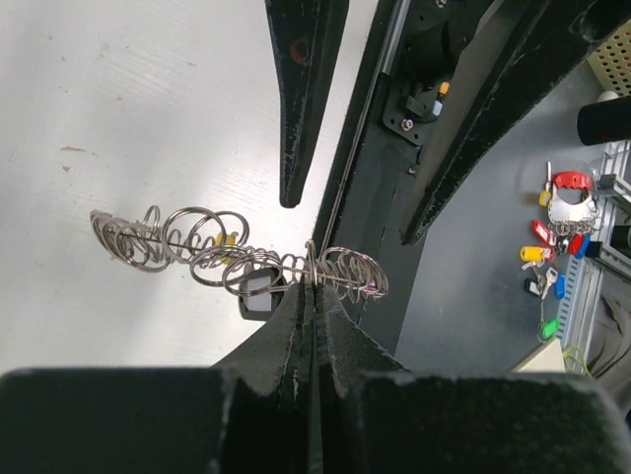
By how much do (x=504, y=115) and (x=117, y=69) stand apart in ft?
1.133

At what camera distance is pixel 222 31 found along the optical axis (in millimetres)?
399

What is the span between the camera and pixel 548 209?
0.677m

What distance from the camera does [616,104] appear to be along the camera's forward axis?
2.232 feet

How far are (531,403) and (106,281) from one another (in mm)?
374

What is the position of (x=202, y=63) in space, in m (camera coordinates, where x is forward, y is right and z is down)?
(0.390, -0.103, -0.157)

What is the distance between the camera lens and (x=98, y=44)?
347 millimetres

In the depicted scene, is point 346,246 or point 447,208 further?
point 447,208

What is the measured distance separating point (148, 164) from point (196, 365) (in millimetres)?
186

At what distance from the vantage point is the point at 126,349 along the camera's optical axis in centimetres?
36.4

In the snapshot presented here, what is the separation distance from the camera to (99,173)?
13.74 inches

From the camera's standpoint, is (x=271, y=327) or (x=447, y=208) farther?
(x=447, y=208)

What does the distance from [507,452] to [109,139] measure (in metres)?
0.383

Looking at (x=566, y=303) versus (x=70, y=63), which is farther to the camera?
(x=566, y=303)

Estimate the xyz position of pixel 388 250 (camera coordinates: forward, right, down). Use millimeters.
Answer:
(512, 88, 16)

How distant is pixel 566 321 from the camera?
2.357 ft

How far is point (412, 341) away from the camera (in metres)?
0.536

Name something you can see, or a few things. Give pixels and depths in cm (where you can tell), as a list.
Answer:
- keyring [192, 252]
- black-headed key [259, 286]: 16.6 cm
